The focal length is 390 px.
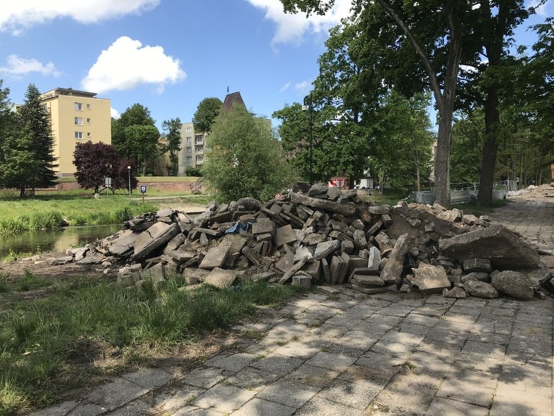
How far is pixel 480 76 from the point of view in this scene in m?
19.6

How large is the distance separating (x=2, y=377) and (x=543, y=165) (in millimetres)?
56098

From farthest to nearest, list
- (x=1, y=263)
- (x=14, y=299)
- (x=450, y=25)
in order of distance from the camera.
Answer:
(x=450, y=25)
(x=1, y=263)
(x=14, y=299)

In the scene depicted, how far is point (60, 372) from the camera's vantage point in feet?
10.9

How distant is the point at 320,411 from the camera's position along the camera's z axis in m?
2.81

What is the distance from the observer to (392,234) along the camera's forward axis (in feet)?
26.5

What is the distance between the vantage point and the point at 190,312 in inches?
176

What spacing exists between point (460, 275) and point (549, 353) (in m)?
2.69

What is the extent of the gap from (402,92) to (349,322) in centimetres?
1780

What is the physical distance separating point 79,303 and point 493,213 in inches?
730

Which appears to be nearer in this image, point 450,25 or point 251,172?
point 450,25

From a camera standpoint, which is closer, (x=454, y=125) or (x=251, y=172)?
(x=251, y=172)

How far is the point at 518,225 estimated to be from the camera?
14.5 metres

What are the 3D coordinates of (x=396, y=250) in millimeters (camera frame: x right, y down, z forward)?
(2125, 749, 6887)

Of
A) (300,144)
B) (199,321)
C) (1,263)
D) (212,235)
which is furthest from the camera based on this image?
(300,144)

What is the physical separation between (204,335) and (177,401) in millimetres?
1350

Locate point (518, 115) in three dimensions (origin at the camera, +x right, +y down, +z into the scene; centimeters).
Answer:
(1008, -385, 1622)

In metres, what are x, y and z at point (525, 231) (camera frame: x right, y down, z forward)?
(8.31, 0.78, 13.02)

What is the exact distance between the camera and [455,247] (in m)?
6.73

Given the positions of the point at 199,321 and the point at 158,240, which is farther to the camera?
the point at 158,240

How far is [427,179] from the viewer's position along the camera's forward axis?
147 feet

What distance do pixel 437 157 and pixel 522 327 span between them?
12.5 metres

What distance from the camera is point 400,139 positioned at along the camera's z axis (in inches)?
1275
